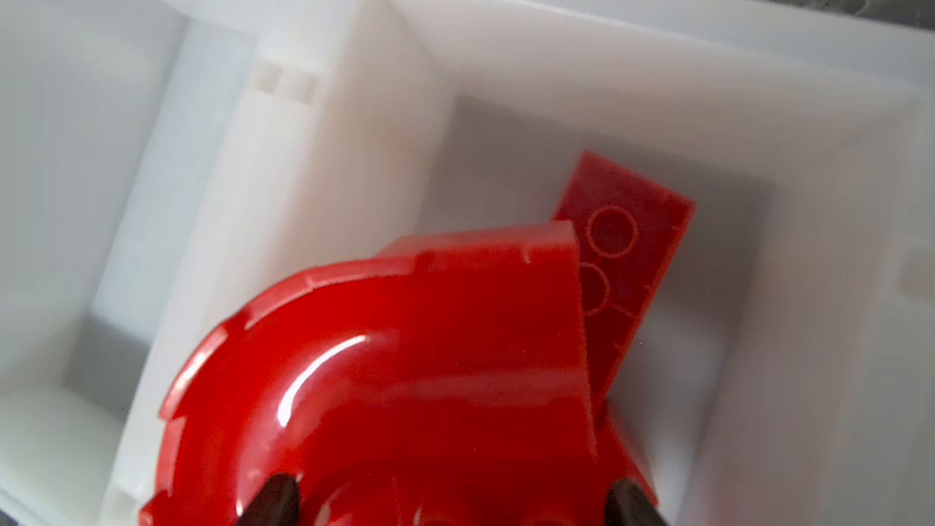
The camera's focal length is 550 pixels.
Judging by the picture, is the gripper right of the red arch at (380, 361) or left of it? right
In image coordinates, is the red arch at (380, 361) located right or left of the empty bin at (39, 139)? right
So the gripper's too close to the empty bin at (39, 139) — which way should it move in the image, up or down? down
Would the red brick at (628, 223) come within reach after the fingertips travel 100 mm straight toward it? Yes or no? yes
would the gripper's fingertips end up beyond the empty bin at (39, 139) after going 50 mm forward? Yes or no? no
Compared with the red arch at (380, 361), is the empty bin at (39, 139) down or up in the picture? up
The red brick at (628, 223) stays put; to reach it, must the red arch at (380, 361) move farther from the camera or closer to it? farther
